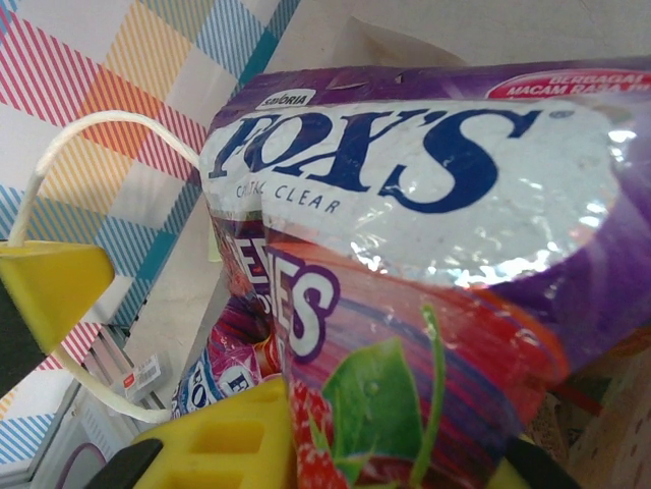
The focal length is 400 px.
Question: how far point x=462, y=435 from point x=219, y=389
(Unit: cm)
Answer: 7.2 cm.

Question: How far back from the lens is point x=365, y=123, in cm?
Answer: 7.5 cm.

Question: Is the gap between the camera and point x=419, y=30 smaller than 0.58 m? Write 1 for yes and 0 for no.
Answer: 1

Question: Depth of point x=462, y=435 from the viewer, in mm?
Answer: 51 mm.

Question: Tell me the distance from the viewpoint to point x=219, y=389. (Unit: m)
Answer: 0.106 m.

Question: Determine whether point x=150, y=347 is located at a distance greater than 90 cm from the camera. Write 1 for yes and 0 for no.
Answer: 0

